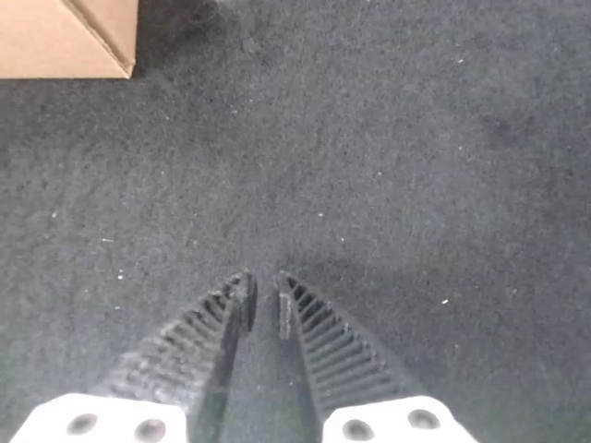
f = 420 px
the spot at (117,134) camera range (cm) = 13.9
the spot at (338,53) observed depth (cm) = 14.4
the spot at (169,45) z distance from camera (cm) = 14.5
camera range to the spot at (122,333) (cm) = 13.2
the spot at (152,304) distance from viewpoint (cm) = 13.3
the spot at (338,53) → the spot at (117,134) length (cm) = 7.9
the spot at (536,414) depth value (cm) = 13.0
